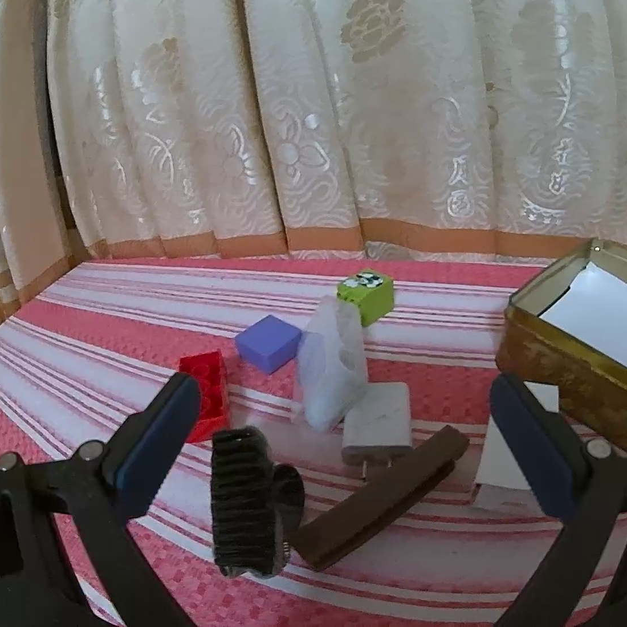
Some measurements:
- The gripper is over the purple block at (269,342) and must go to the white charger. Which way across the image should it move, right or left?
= right
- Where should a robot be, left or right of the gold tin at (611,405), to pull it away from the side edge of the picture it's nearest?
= left
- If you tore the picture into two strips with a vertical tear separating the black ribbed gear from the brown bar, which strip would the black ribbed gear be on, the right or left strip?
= left
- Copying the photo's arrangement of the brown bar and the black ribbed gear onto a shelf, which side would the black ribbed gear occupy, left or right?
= left
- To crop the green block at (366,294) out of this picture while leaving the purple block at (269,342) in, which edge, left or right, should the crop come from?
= right
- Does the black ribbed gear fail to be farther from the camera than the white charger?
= yes
